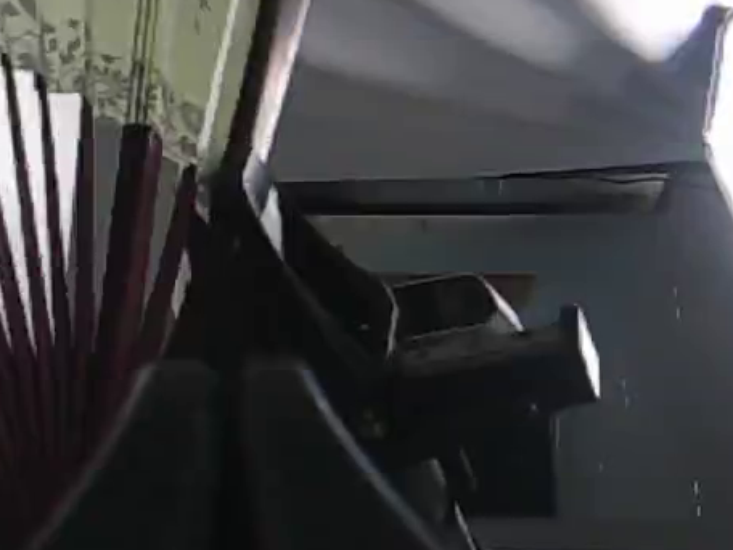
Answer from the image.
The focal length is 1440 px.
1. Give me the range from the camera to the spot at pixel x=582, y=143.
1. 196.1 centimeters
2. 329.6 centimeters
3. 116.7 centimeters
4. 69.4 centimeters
2
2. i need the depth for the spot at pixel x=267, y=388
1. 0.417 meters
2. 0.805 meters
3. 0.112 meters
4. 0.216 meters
3
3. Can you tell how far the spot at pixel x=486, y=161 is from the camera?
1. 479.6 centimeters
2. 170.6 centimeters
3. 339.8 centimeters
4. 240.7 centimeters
3
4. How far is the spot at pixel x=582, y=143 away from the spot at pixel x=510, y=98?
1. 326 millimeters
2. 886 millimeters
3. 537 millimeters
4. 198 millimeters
1
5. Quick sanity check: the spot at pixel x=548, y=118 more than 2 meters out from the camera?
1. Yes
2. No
1
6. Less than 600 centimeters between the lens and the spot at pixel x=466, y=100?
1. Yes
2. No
1
